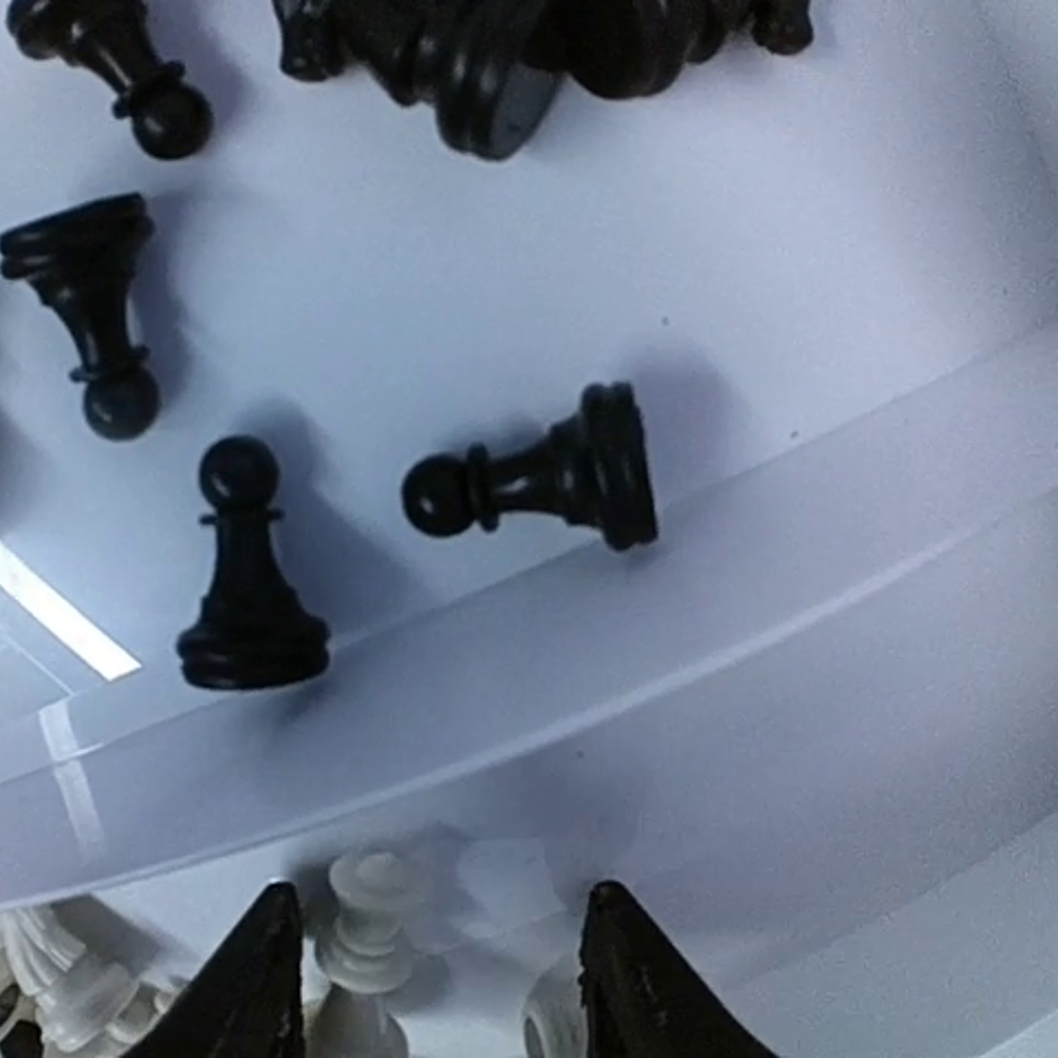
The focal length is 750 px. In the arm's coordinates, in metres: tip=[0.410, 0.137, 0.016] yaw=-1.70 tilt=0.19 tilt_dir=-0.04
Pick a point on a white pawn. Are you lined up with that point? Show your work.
White pawn: pixel (364, 948)
Where the gripper would land: (444, 922)
Gap right in the picture ≈ -0.011 m
Gap up in the picture ≈ -0.003 m
Picture right, in the arm's axes = (cos(yaw), sin(yaw)) = (cos(-1.70), sin(-1.70)) = (-0.129, -0.992)
Picture up, in the arm's axes = (-sin(yaw), cos(yaw)) = (0.992, -0.129)
Move = gap right · picture right + gap up · picture up = -0.011 · (-0.129, -0.992) + (-0.003) · (0.992, -0.129) = (-0.002, 0.011) m
Goal = tip + move = (0.410, 0.137) + (-0.002, 0.011) = (0.408, 0.148) m
Length of the move = √((-0.002)² + 0.011²) = 0.011 m
Lined up (within 0.02 m)? 0.011 < 0.02, so yes
